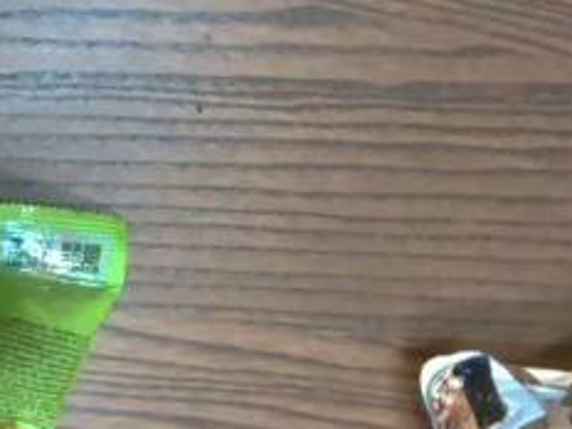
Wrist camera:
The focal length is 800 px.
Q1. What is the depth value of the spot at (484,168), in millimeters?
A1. Approximately 342 millimeters.

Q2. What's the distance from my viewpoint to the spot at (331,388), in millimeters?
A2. Approximately 333 millimeters.

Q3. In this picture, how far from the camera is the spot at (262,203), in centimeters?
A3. Approximately 30.3 centimeters.

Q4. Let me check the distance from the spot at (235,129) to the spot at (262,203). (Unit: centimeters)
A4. Approximately 3.0 centimeters.

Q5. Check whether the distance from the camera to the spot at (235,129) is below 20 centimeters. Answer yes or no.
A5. No.

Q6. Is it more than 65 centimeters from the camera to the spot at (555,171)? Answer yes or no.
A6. No.

